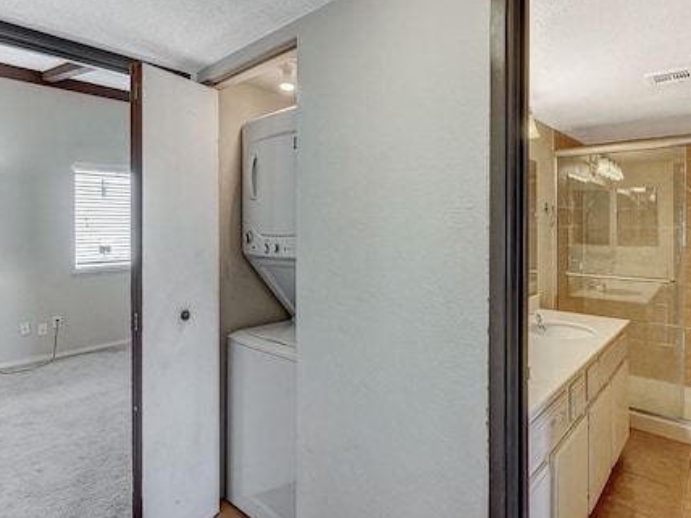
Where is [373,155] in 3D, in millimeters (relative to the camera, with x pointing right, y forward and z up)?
(87, 1255, 308)

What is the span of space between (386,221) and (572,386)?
3.33 feet

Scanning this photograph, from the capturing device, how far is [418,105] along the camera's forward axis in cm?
113

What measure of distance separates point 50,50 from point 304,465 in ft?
5.96

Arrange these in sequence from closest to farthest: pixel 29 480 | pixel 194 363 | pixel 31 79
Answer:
pixel 194 363, pixel 29 480, pixel 31 79

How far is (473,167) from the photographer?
1028 millimetres

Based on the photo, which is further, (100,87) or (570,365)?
(100,87)

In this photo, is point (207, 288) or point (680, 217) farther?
point (680, 217)

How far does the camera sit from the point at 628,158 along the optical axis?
3.04 metres

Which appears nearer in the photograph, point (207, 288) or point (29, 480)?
point (207, 288)

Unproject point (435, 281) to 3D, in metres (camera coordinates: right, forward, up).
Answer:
(0.24, 1.13, -0.06)

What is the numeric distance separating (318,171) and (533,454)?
111 centimetres

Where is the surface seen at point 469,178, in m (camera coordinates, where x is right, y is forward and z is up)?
(0.31, 1.04, 0.20)

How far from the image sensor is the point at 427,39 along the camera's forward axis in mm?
1106

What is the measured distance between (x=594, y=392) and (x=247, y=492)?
1643 mm

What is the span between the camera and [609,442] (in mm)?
2128

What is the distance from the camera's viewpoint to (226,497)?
226 centimetres

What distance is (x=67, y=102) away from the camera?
4.29m

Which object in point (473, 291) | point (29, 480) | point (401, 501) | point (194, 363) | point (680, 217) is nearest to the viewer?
point (473, 291)

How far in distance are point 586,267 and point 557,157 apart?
2.95 ft

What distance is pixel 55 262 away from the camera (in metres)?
4.39

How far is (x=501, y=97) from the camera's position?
96 cm

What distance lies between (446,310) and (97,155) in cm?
456
